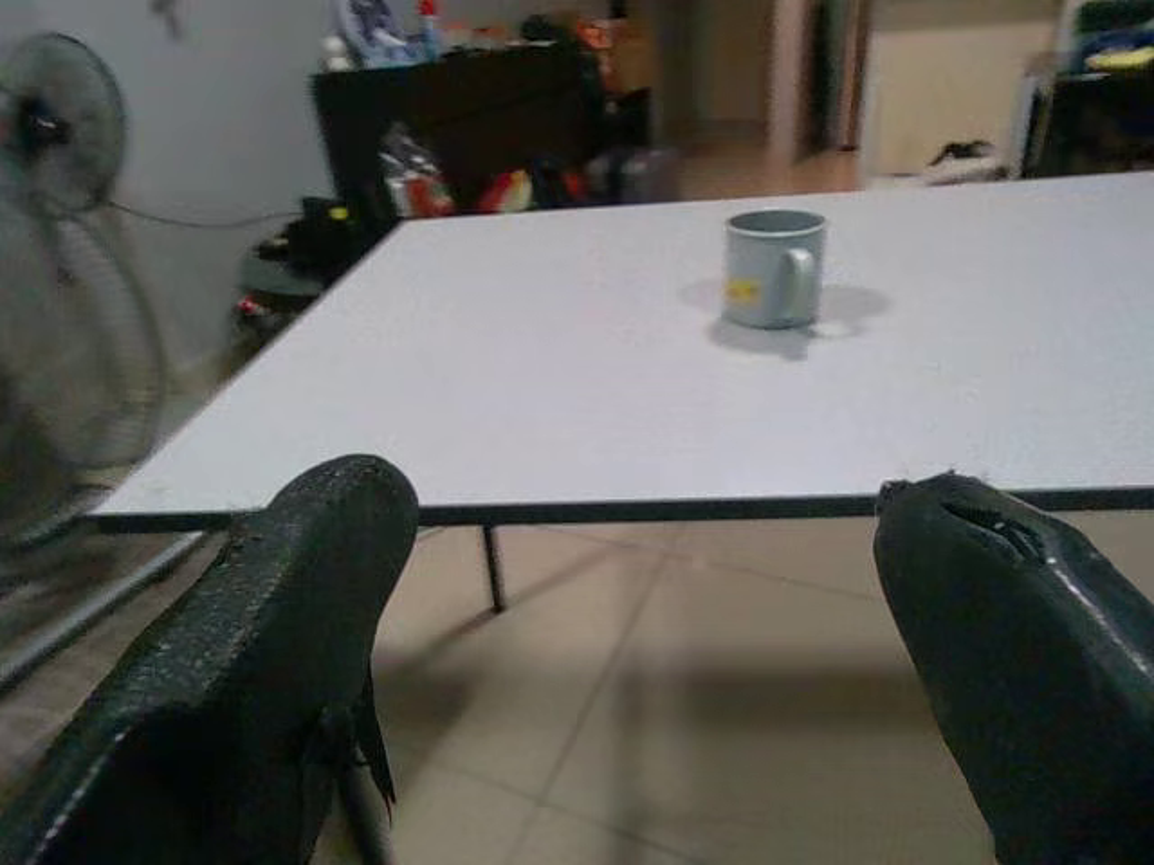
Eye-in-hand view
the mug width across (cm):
7
